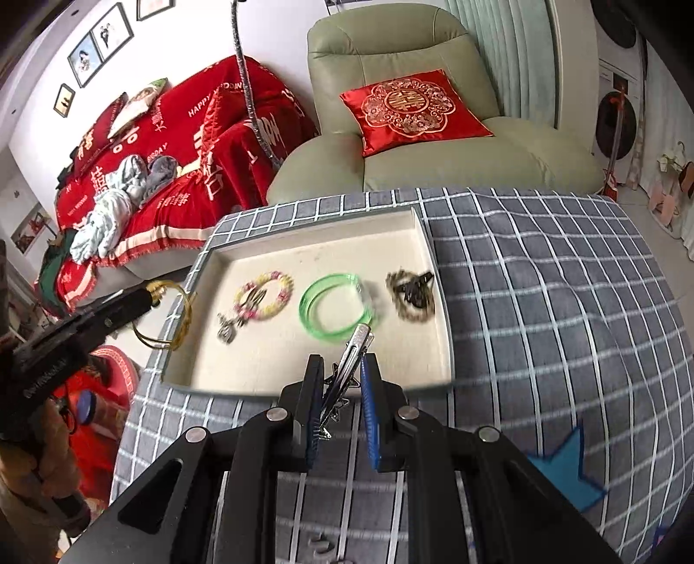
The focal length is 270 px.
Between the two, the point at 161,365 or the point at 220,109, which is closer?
the point at 161,365

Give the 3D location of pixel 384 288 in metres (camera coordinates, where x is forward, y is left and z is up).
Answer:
(0.277, -0.047, 0.009)

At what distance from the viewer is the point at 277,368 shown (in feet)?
0.823

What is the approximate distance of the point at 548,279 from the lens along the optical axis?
8.93 inches

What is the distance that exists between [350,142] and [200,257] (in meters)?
0.644

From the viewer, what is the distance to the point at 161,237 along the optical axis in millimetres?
933

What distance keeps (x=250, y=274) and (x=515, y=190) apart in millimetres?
416

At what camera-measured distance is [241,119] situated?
2.844ft

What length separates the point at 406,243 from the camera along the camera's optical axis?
0.310 meters

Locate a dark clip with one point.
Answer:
(410, 296)

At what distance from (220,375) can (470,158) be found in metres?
0.700

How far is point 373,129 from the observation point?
708 mm

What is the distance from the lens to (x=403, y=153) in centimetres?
64.9

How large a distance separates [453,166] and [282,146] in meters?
0.757

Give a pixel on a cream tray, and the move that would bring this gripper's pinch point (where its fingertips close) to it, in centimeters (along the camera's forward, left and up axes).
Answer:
[243, 256], offset (24.0, 14.1, 9.5)

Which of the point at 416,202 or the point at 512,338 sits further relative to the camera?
the point at 416,202

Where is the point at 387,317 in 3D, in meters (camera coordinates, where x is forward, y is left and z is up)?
(0.255, -0.047, -0.020)

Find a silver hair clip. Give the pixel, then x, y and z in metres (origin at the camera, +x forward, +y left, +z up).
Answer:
(354, 352), at (0.131, -0.007, -0.028)

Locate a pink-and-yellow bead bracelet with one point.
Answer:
(263,295)

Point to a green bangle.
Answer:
(334, 310)

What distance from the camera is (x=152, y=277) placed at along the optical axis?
3.962 ft

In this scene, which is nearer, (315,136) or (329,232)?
(329,232)

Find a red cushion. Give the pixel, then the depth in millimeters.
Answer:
(412, 108), 662 millimeters
